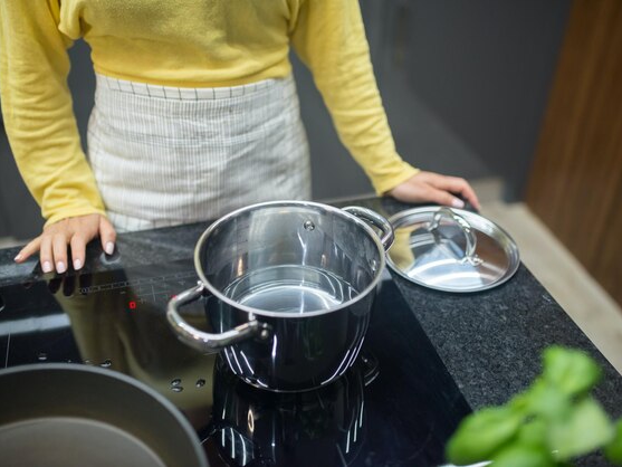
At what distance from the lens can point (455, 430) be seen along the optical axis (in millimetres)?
515

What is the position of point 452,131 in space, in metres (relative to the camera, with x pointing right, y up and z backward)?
(0.45, 0.32, -1.96)

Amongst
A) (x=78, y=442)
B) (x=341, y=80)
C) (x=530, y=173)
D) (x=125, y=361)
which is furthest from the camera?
(x=530, y=173)

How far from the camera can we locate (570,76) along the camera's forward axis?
1902 millimetres

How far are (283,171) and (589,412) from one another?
67cm

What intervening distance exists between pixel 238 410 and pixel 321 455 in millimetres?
81

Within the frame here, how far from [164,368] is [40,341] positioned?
0.13 metres

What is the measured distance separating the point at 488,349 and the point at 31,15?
60 cm

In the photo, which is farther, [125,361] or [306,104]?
[306,104]

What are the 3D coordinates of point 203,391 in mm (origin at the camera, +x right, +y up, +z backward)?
(-93, -137, -543)

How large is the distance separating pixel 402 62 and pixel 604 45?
22.4 inches

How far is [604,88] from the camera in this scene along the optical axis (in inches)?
70.3

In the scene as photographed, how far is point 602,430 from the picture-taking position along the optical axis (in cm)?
26

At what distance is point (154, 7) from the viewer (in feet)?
2.29

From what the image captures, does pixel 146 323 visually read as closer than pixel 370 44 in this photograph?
Yes

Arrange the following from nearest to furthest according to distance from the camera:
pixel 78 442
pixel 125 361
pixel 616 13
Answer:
pixel 78 442, pixel 125 361, pixel 616 13

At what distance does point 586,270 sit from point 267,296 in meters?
1.59

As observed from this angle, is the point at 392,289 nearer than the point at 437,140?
Yes

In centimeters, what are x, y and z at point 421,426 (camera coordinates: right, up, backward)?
(9, -16, -52)

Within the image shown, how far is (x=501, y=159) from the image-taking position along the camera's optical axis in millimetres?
2107

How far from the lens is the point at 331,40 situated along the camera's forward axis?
31.4 inches

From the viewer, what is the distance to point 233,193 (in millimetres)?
867

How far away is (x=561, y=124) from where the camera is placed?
6.48 ft
